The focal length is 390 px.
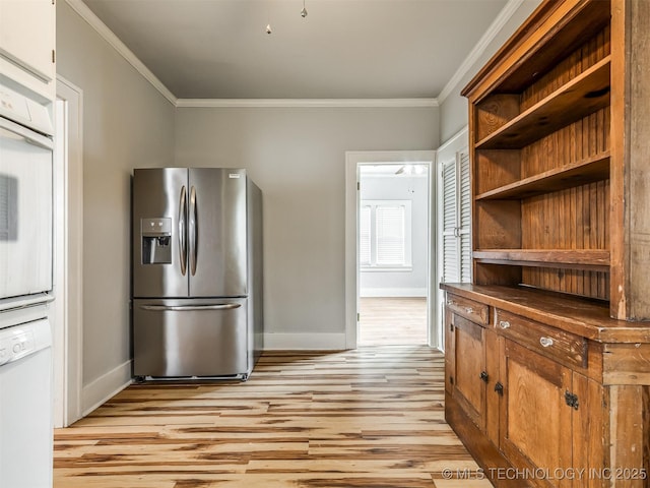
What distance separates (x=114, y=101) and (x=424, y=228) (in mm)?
6773

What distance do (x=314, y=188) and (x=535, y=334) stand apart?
2.98 meters

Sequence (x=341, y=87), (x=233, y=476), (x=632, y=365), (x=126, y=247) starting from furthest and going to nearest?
(x=341, y=87)
(x=126, y=247)
(x=233, y=476)
(x=632, y=365)

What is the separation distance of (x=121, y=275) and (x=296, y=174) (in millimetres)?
1938

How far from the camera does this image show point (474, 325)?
6.59 ft

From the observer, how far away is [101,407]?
273 cm

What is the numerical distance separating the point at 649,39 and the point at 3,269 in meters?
2.09

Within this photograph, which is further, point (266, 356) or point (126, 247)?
point (266, 356)

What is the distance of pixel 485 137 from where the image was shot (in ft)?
7.35

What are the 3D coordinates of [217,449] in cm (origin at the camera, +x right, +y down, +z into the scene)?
(-59, 113, 215)

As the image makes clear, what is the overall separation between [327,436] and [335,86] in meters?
3.01

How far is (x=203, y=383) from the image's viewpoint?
3.17 metres

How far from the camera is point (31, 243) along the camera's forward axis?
135cm

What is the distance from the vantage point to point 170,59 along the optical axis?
3.21 m

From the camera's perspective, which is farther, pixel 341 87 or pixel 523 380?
pixel 341 87

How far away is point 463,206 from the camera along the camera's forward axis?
3.42 meters

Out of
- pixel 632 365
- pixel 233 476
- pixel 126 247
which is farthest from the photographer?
pixel 126 247

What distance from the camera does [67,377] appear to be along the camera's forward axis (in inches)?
95.0

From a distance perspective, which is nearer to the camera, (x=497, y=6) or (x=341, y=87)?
(x=497, y=6)

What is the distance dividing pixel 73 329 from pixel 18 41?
1.76 meters

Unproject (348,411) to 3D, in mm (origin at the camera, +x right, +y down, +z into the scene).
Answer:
(160, 1119, 2627)

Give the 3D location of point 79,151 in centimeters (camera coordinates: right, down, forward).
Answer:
(-156, -59, 250)

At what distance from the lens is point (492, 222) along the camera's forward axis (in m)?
2.33
